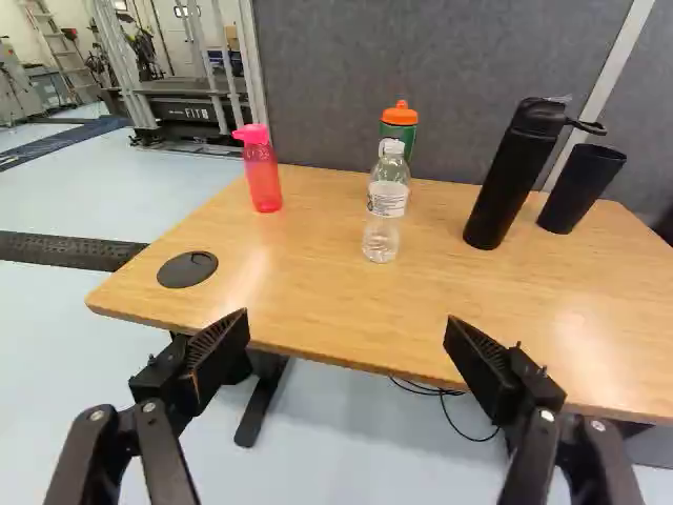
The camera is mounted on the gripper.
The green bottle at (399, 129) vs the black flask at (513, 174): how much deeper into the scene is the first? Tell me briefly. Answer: Depth difference is 7.2 cm.
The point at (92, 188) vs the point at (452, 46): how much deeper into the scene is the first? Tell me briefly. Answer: Depth difference is 164.9 cm.
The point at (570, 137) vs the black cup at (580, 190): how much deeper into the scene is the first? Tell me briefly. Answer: Depth difference is 15.3 cm.
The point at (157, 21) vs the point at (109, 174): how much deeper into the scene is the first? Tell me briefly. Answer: Depth difference is 263.4 cm.
